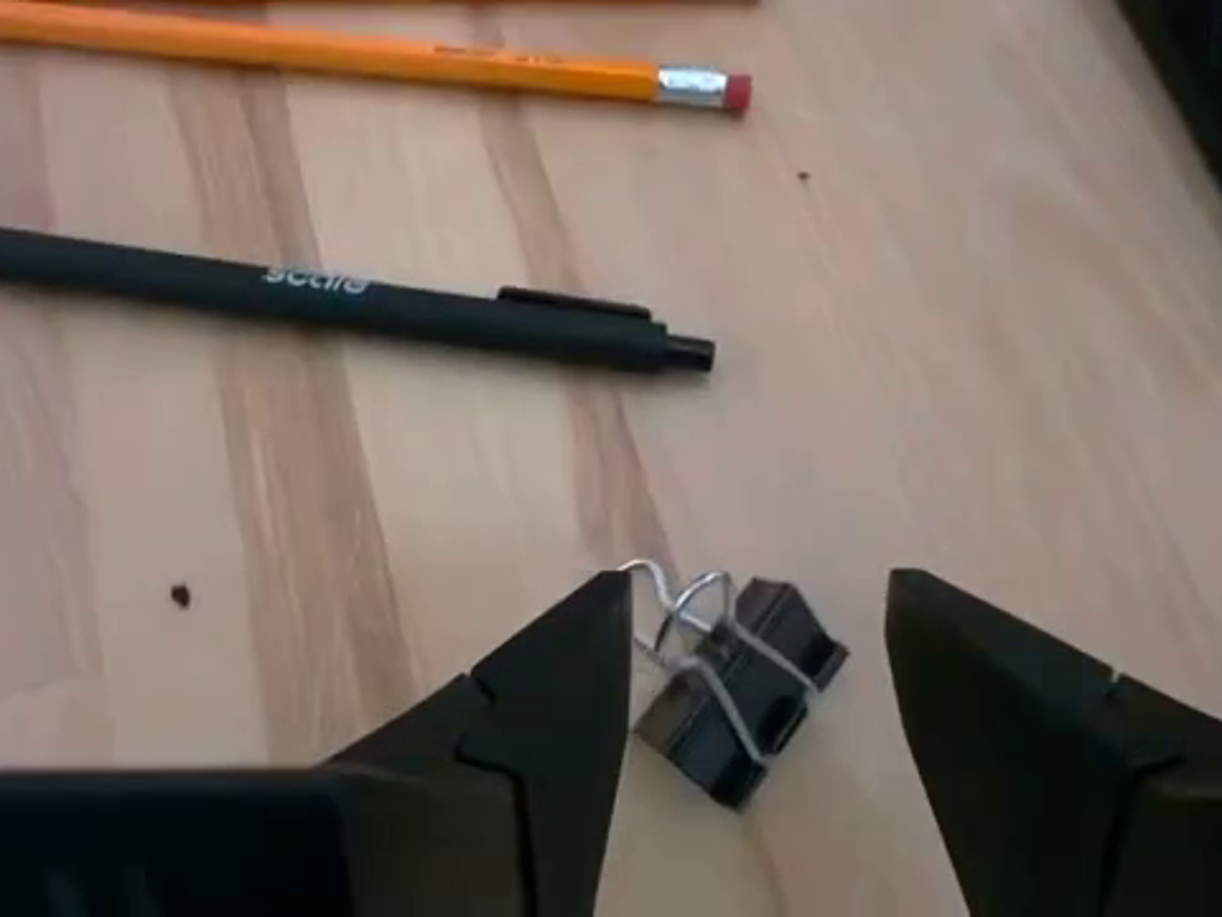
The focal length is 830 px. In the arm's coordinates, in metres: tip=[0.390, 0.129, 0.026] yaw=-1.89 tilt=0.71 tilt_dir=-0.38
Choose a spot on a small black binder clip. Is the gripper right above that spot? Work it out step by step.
Small black binder clip: at (731, 686)
Where the gripper would land: (738, 627)
Error right in the image ≈ -0.001 m
Error up in the image ≈ -0.009 m
Image right, in the arm's axes = (cos(yaw), sin(yaw)) = (cos(-1.89), sin(-1.89)) = (-0.314, -0.949)
Image up, in the arm's axes = (-sin(yaw), cos(yaw)) = (0.949, -0.314)
Move = error right × image right + error up × image up = -0.001 × (-0.314, -0.949) + (-0.009) × (0.949, -0.314) = (-0.008, 0.004) m
New position = tip + move = (0.390, 0.129) + (-0.008, 0.004) = (0.382, 0.133) m
Length of the move = √((-0.008)² + 0.004²) = 0.009 m
Lined up (within 0.02 m)? 0.009 < 0.02, so yes
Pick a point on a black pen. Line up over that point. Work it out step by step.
Black pen: at (306, 294)
Where the gripper would land: (738, 627)
Error right in the image ≈ -0.078 m
Error up in the image ≈ 0.060 m
Image right, in the arm's axes = (cos(yaw), sin(yaw)) = (cos(-1.89), sin(-1.89)) = (-0.314, -0.949)
Image up, in the arm's axes = (-sin(yaw), cos(yaw)) = (0.949, -0.314)
Move = error right × image right + error up × image up = -0.078 × (-0.314, -0.949) + 0.060 × (0.949, -0.314) = (0.081, 0.055) m
New position = tip + move = (0.390, 0.129) + (0.081, 0.055) = (0.471, 0.184) m
Length of the move = √(0.081² + 0.055²) = 0.098 m
Lined up before the move (within 0.02 m)? 0.098 ≥ 0.02, so no
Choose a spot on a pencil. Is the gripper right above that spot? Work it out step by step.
Pencil: at (322, 49)
Where the gripper would land: (738, 627)
Error right in the image ≈ -0.085 m
Error up in the image ≈ 0.119 m
Image right, in the arm's axes = (cos(yaw), sin(yaw)) = (cos(-1.89), sin(-1.89)) = (-0.314, -0.949)
Image up, in the arm's axes = (-sin(yaw), cos(yaw)) = (0.949, -0.314)
Move = error right × image right + error up × image up = -0.085 × (-0.314, -0.949) + 0.119 × (0.949, -0.314) = (0.140, 0.043) m
New position = tip + move = (0.390, 0.129) + (0.140, 0.043) = (0.530, 0.172) m
Length of the move = √(0.140² + 0.043²) = 0.146 m
Lined up (within 0.02 m)? 0.146 ≥ 0.02, so no
